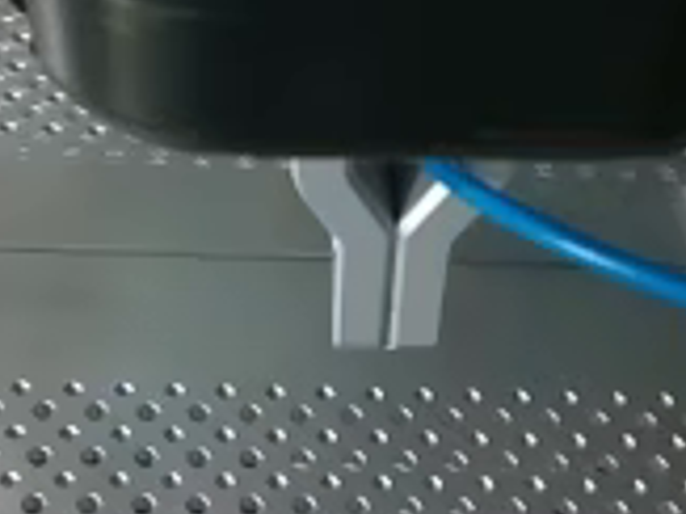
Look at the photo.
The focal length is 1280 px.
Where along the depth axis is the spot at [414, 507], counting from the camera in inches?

The camera is 19.2 inches from the spot at [414, 507].

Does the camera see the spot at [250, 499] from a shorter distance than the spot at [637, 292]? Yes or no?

yes

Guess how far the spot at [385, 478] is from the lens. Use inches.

19.3 inches.

